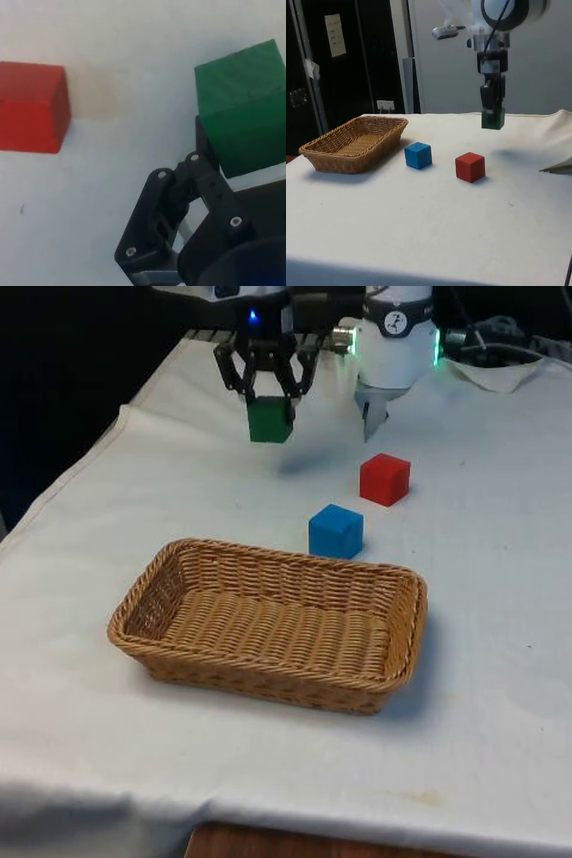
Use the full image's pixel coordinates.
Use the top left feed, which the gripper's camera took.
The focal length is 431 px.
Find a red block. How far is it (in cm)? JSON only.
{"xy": [25, 106], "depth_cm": 29.7}
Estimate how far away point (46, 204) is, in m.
0.44
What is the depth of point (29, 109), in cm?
29.9
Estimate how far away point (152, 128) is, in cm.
37.0
